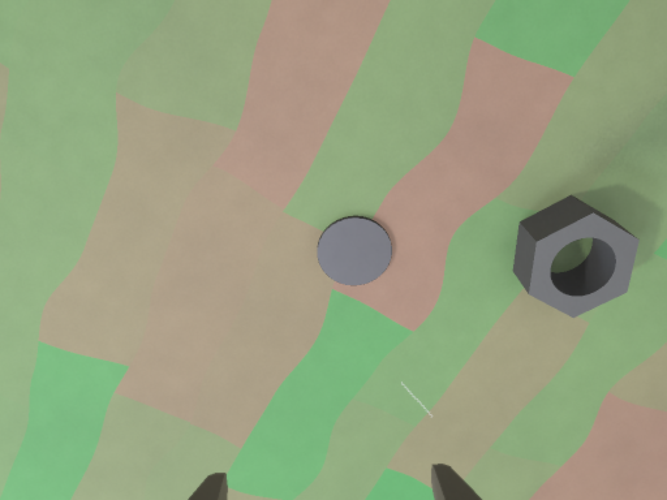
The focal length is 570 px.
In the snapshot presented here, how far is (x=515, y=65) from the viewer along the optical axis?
171mm

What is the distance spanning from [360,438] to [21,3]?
0.188 meters

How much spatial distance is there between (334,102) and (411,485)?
0.162 metres

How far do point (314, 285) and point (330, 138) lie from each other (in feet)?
0.171

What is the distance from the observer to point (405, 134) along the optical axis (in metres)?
0.179

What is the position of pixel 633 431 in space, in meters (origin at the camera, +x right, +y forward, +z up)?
(0.121, 0.232, -0.073)

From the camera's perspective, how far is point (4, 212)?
0.612 ft

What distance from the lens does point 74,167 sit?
7.12 inches

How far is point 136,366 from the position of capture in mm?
213

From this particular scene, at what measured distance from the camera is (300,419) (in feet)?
0.739

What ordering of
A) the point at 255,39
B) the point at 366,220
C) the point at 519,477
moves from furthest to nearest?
the point at 519,477, the point at 366,220, the point at 255,39

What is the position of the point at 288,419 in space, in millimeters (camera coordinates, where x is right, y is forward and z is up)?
(-18, 225, -67)

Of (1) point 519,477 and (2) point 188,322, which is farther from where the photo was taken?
(1) point 519,477

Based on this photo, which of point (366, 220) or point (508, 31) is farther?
point (366, 220)

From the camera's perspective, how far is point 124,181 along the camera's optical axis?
0.601ft

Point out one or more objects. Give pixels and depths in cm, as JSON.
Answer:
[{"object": "coin", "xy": [354, 250], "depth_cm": 19.3}, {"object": "nut", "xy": [585, 277], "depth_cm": 19.3}]

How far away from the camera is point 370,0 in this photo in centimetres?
16.3

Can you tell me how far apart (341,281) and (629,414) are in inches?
5.15
